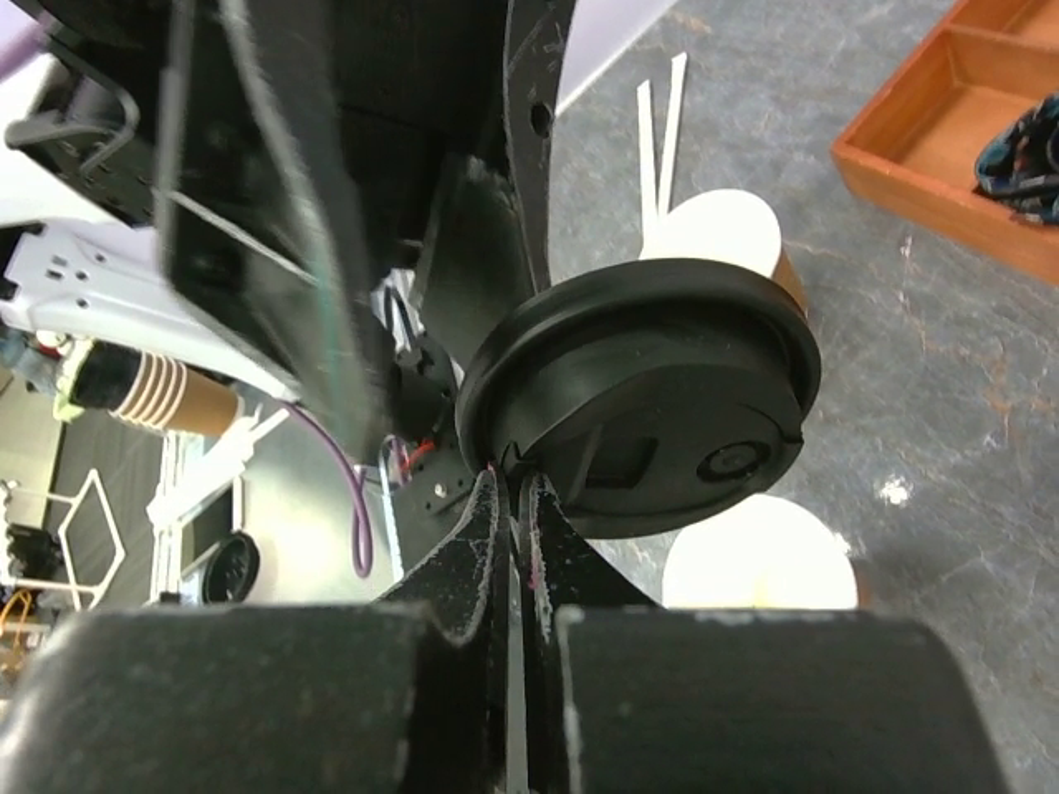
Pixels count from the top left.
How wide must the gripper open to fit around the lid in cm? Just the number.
8.4

